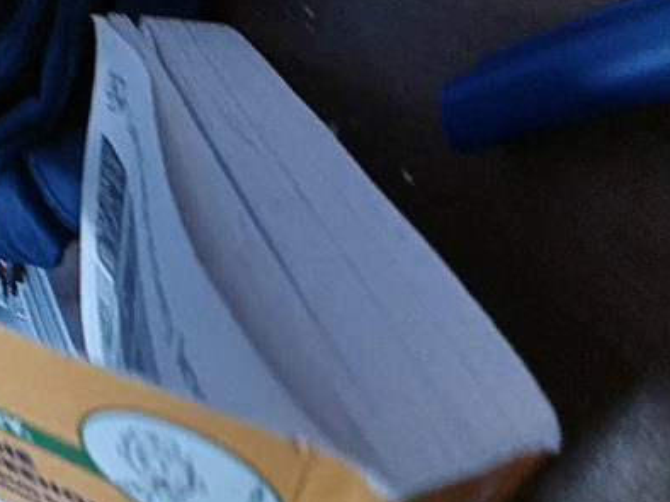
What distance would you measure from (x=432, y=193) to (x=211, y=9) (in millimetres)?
92

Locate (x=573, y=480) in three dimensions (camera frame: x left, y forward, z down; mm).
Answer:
(-38, 79, 35)

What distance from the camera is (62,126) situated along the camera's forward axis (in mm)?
159

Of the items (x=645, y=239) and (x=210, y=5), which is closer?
(x=645, y=239)

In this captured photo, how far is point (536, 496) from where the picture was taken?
0.085 m

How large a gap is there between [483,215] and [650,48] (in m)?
0.039

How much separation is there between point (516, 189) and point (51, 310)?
33.9 centimetres

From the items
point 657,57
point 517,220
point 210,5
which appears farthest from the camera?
point 210,5

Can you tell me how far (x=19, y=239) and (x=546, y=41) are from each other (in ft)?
0.624

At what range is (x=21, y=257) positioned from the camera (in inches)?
8.04

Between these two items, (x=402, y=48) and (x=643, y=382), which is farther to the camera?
(x=402, y=48)

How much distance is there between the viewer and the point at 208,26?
134 millimetres

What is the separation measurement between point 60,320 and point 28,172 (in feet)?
0.592

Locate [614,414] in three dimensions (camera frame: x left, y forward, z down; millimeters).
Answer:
(-40, 74, 23)

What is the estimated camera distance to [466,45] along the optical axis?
8.8 centimetres

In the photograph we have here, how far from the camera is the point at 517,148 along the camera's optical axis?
3.29 inches

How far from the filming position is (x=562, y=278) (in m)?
0.080

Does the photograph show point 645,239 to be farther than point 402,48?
No

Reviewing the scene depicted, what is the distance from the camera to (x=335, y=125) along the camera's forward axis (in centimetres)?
11.5

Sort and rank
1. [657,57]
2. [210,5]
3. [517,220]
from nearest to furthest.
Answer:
[657,57]
[517,220]
[210,5]

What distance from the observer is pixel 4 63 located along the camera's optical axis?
14.6 centimetres

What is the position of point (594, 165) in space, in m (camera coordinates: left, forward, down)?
(-0.036, 0.074, -0.012)
